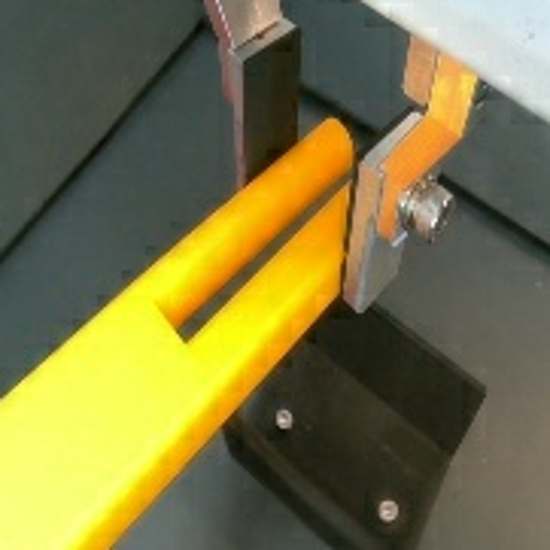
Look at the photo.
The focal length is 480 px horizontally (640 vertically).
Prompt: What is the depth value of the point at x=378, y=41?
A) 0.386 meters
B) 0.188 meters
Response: A

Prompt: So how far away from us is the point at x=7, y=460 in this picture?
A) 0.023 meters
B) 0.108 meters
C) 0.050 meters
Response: B

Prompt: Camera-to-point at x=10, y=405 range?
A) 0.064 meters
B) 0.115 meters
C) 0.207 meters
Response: B

